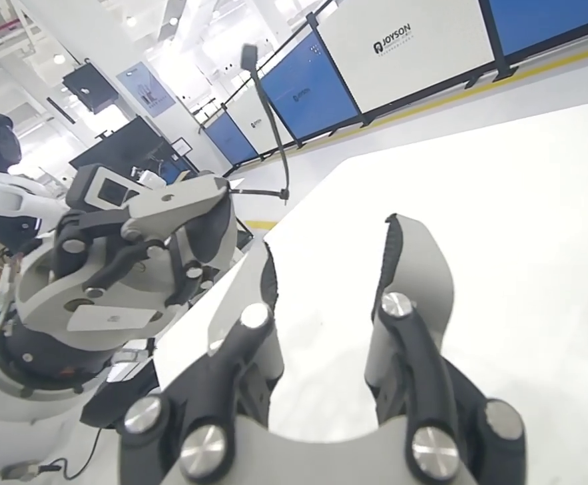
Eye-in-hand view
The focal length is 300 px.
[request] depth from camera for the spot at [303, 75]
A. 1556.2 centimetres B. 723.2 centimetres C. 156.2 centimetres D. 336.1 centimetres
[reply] D
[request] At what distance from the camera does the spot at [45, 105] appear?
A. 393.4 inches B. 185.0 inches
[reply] B
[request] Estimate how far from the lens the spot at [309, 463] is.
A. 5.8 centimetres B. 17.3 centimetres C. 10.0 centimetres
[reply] A
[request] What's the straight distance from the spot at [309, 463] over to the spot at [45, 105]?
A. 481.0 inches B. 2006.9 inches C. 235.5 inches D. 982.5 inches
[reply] C
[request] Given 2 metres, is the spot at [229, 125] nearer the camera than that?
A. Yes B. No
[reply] B
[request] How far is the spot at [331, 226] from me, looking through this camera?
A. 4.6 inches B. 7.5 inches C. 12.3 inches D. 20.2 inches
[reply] D
